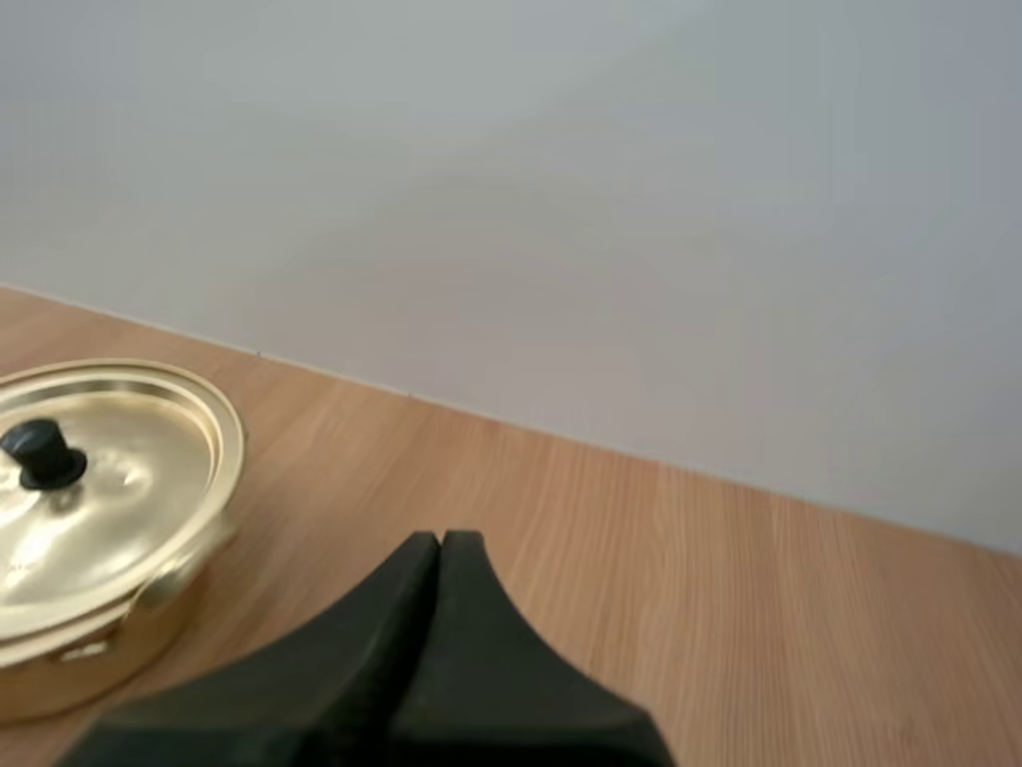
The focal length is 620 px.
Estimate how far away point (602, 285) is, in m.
0.405
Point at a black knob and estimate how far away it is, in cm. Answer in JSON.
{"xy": [51, 464], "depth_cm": 27.3}
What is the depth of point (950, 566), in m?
0.417
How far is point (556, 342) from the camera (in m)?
0.438
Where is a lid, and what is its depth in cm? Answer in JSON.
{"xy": [122, 451], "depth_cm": 30.3}
